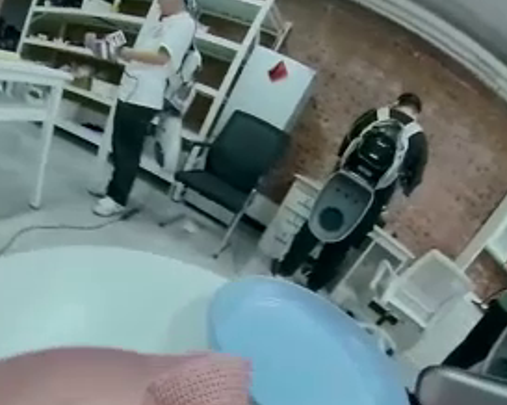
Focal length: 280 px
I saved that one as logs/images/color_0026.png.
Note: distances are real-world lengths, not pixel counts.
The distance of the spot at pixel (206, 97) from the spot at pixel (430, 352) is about 3.14 m.
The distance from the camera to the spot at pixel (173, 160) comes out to 1.83 m.
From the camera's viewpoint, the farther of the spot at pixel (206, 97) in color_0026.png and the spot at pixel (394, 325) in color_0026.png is the spot at pixel (206, 97) in color_0026.png.
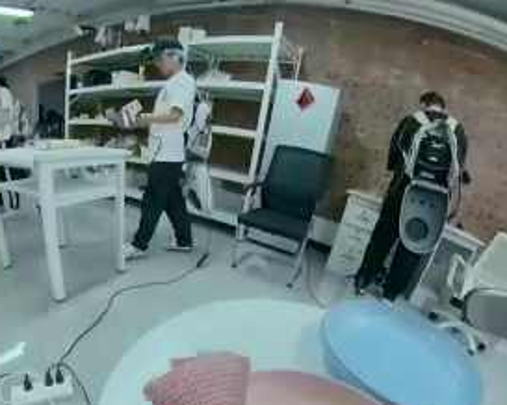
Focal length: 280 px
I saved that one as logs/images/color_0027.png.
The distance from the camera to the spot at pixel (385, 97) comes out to 2.68 m.
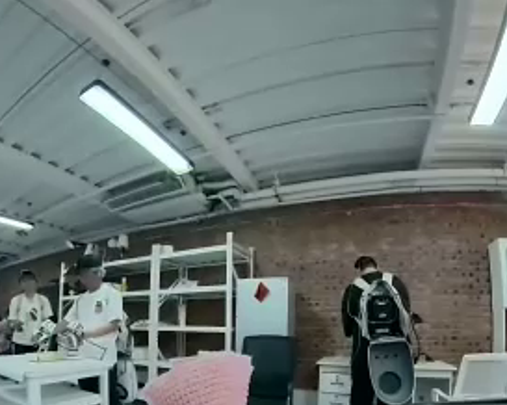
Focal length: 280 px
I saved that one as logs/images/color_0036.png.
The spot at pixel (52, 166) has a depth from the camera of 2.91 m.
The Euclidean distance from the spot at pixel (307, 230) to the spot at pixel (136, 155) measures 2.04 m.
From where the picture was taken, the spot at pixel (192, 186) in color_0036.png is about 3.29 m away.
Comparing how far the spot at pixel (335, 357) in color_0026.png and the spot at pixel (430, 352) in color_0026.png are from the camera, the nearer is the spot at pixel (335, 357) in color_0026.png.
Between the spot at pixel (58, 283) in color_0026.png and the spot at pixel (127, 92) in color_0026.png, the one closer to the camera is the spot at pixel (58, 283) in color_0026.png.
